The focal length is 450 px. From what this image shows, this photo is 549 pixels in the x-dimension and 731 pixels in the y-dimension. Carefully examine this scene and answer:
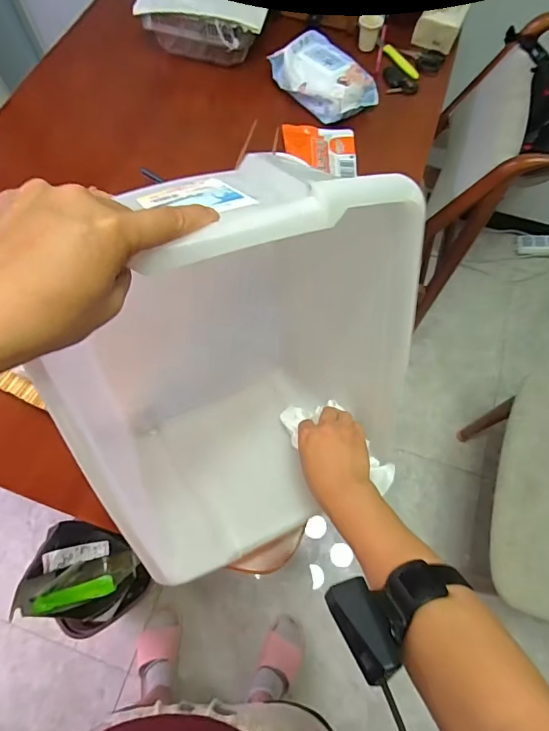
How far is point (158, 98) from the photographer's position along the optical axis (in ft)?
3.11

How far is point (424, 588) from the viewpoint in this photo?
1.145 feet

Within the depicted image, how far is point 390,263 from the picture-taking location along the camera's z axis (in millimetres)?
391

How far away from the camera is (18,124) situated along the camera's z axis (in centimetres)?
85.7

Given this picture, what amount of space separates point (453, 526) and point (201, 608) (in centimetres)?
73.3

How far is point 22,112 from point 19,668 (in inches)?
51.08

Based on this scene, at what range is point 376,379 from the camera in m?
0.49

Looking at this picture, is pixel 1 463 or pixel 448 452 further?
pixel 448 452

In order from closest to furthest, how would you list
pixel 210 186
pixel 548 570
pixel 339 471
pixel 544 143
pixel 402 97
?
pixel 210 186 < pixel 339 471 < pixel 548 570 < pixel 402 97 < pixel 544 143

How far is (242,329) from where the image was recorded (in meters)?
0.65

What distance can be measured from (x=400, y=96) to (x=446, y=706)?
99.5cm

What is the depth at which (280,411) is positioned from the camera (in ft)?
2.06

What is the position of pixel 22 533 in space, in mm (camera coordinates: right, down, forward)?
(-710, 475, 1268)

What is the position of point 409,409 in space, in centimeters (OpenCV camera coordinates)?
(42.9, 13.9, 142.7)

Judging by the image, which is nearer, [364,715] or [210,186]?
[210,186]

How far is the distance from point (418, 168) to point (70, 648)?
55.43 inches

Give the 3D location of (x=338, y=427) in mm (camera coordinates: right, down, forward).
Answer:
(72, 71, 509)

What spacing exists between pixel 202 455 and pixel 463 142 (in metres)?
0.83

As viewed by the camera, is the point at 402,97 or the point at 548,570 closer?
the point at 548,570

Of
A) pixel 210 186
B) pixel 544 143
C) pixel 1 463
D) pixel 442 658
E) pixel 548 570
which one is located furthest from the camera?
pixel 544 143

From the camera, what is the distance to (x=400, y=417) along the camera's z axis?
1424mm

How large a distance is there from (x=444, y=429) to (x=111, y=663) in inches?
44.76

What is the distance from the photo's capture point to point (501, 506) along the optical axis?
910 millimetres
